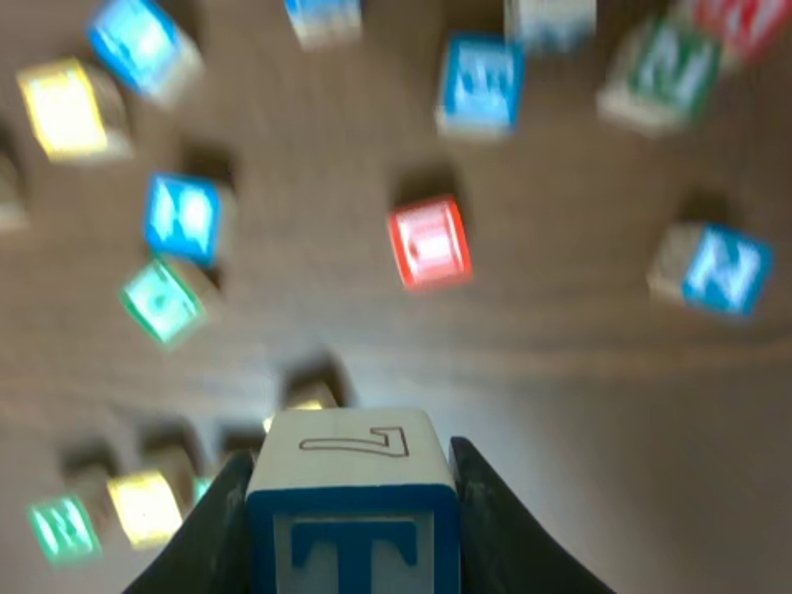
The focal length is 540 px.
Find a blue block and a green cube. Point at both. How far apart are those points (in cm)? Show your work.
Blue block: at (731, 263), depth: about 22.2 cm
Green cube: at (65, 530), depth: about 26.8 cm
Offset across the image: about 33.0 cm
Depth offset = 26.8 - 22.2 = 4.6 cm
Straight-line distance = sqrt(offset across the image^2 + depth offset^2) = sqrt(33.0^2 + 4.6^2) = 33.3 cm
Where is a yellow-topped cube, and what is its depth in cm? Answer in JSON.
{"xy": [141, 492], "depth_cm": 26.0}
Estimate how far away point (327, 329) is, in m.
0.272
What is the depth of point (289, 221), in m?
0.264
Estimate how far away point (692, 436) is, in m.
0.266
